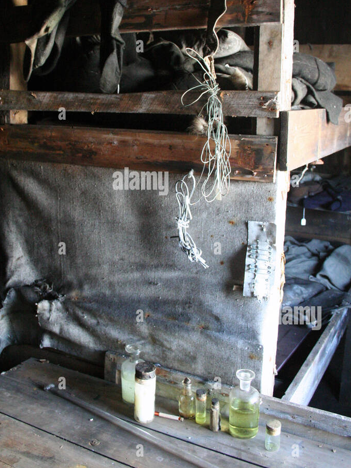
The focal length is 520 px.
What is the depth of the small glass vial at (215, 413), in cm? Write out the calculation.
Edge pixels: (215, 397), (214, 432)
Actual size ≈ 15.8 cm
Size in the image = sqrt((215 - 214)^2 + (432 - 397)^2) = 35 px
Depth = focal length * actual size / size in the image = 520 * 15.8 / 35 = 234.7 cm
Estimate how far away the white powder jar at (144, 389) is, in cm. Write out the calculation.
Edge pixels: (145, 362), (143, 424)
Actual size ≈ 28.9 cm
Size in the image = sqrt((145 - 143)^2 + (424 - 362)^2) = 62 px
Depth = focal length * actual size / size in the image = 520 * 28.9 / 62 = 242.4 cm
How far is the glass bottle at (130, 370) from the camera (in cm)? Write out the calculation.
Edge pixels: (134, 343), (126, 403)
Actual size ≈ 30.0 cm
Size in the image = sqrt((134 - 126)^2 + (403 - 343)^2) = 61 px
Depth = focal length * actual size / size in the image = 520 * 30.0 / 61 = 255.7 cm
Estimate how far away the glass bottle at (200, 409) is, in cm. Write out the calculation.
Edge pixels: (201, 388), (201, 425)
Actual size ≈ 17.2 cm
Size in the image = 425 - 388 = 37 px
Depth = focal length * actual size / size in the image = 520 * 17.2 / 37 = 241.7 cm
